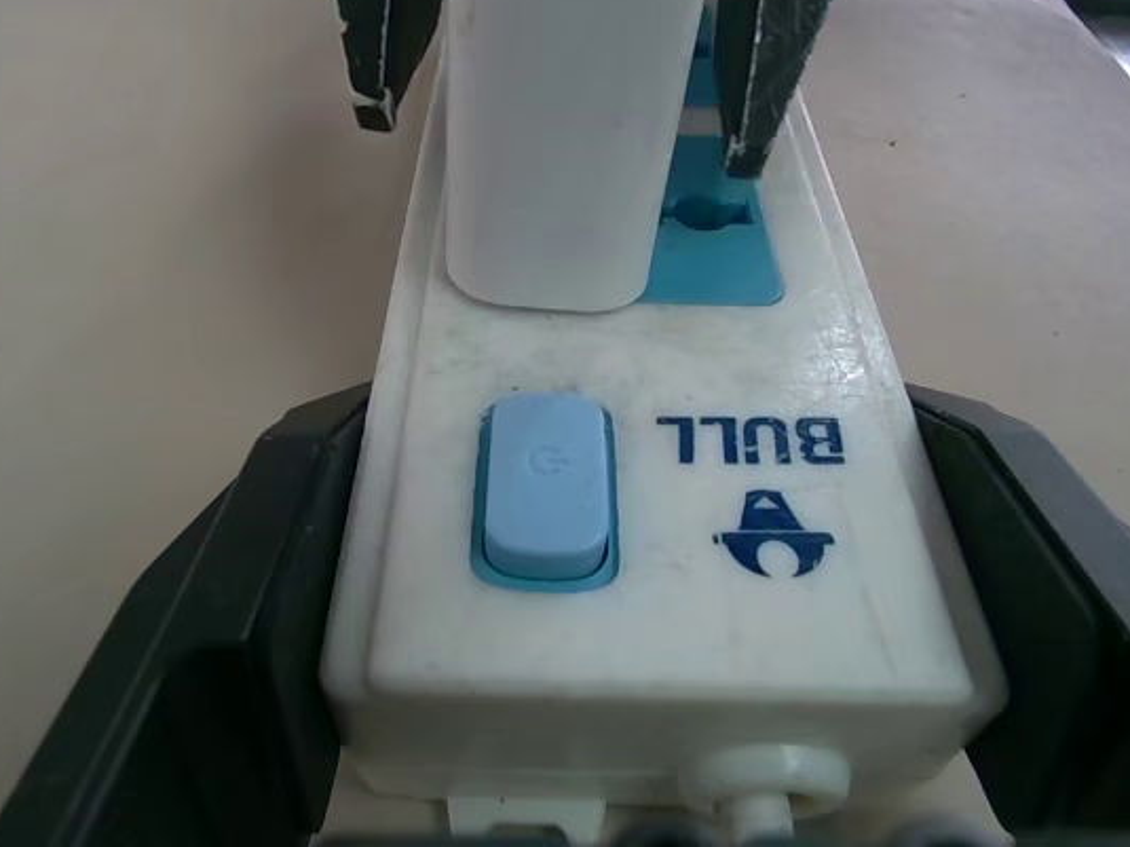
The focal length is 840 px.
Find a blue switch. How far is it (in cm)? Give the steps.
Position in the image: (543, 486)
Opposite edges: (544, 391), (544, 590)
Span in the image = 590 − 391 = 199 px
True span ≈ 1.9 cm
Depth = focal length × true span ÷ span in the image = 840 × 1.9 ÷ 199 = 8.0 cm
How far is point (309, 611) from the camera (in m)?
0.07
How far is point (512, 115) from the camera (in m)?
0.08
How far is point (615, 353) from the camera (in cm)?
9.1
